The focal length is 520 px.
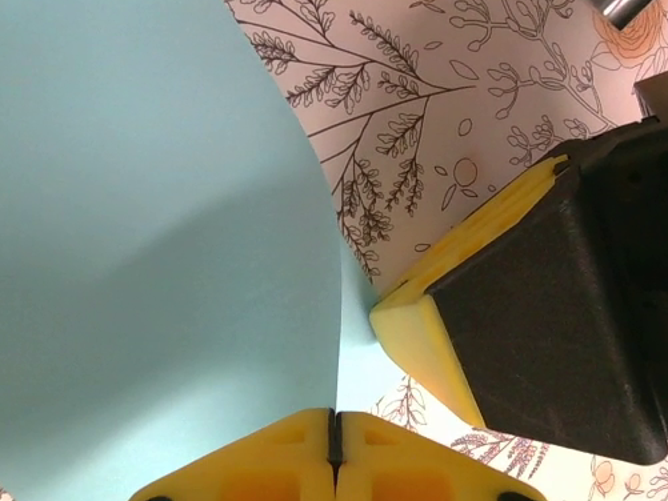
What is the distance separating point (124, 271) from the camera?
12.0cm

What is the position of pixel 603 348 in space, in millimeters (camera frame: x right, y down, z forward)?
(50, 18, 98)

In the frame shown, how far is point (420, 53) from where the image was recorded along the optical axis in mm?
153

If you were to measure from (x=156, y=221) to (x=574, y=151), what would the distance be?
0.099 metres

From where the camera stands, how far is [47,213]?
0.112 m

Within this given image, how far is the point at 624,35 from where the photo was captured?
0.191 metres

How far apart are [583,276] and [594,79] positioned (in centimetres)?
12.2

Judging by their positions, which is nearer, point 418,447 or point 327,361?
point 418,447

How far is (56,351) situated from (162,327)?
0.023 meters

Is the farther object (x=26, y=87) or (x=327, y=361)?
(x=327, y=361)

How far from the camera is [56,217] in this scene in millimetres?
113

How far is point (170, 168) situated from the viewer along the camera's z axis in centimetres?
12.3

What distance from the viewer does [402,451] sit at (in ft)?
0.242

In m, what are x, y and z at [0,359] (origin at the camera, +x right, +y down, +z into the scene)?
(-0.072, 0.023, 0.109)

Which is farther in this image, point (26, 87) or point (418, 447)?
point (26, 87)

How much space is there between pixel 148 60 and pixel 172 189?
1.19 inches

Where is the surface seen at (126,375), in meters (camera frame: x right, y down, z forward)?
(-0.049, 0.029, 0.121)

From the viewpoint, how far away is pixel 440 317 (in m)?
0.112

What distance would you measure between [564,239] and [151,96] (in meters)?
0.094

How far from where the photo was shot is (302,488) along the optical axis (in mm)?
65

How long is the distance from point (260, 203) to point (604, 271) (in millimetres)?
80

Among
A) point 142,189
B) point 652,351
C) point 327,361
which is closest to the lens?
point 652,351

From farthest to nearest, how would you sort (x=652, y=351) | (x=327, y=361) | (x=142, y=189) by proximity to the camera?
1. (x=327, y=361)
2. (x=142, y=189)
3. (x=652, y=351)
